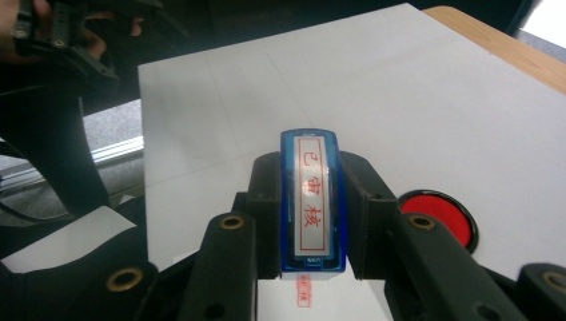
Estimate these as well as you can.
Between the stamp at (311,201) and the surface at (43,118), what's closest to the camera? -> the stamp at (311,201)
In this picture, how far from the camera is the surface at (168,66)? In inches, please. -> ~18.1 inches
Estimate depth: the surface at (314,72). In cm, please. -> ~41.8 centimetres
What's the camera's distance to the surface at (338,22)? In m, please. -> ~0.512 metres
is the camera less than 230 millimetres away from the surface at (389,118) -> no
